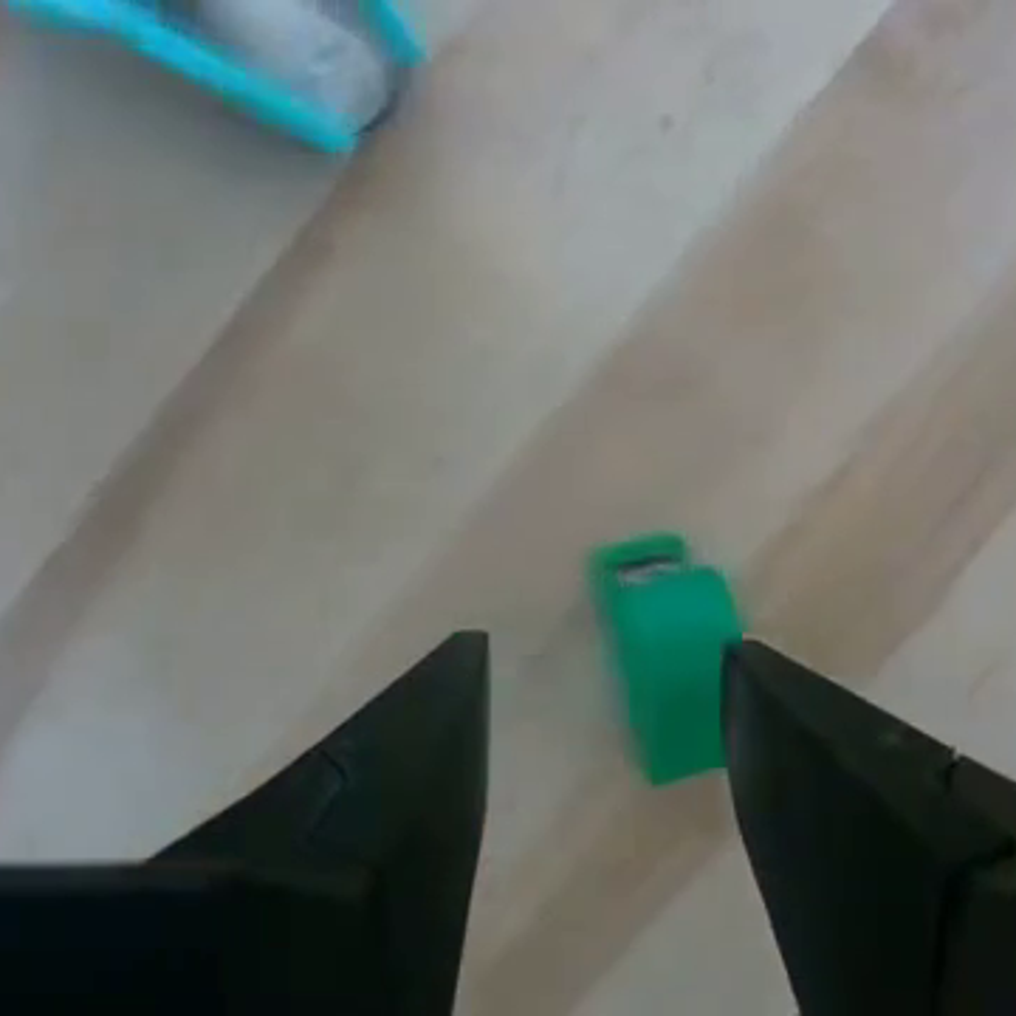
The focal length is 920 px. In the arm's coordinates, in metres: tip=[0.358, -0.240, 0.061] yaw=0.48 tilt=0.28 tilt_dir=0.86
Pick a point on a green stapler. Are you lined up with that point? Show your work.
Green stapler: pixel (664, 658)
Going straight down, the gripper lands at: (522, 575)
Offset right in the picture: about 0.016 m
Offset up in the picture: about -0.007 m
Picture right, in the arm's axes = (cos(yaw), sin(yaw)) = (cos(0.48), sin(0.48)) = (0.887, 0.462)
Picture up, in the arm's axes = (-sin(yaw), cos(yaw)) = (-0.462, 0.887)
Move = offset right * picture right + offset up * picture up = 0.016 * (0.887, 0.462) + (-0.007) * (-0.462, 0.887) = (0.017, 0.001) m
Target = tip + move = (0.358, -0.240) + (0.017, 0.001) = (0.375, -0.239) m
Length of the move = sqrt(0.017^2 + 0.001^2) = 0.017 m
Lined up (within 0.02 m)? 0.017 < 0.02, so yes
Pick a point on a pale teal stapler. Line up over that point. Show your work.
Pale teal stapler: pixel (249, 52)
Going straight down, the gripper lands at: (522, 575)
Offset right in the picture: about -0.036 m
Offset up in the picture: about 0.075 m
Picture right, in the arm's axes = (cos(yaw), sin(yaw)) = (cos(0.48), sin(0.48)) = (0.887, 0.462)
Picture up, in the arm's axes = (-sin(yaw), cos(yaw)) = (-0.462, 0.887)
Move = offset right * picture right + offset up * picture up = -0.036 * (0.887, 0.462) + 0.075 * (-0.462, 0.887) = (-0.067, 0.050) m
Target = tip + move = (0.358, -0.240) + (-0.067, 0.050) = (0.291, -0.190) m
Length of the move = sqrt((-0.067)^2 + 0.050^2) = 0.084 m
Already lined up (within 0.02 m)? 0.084 >= 0.02, so no
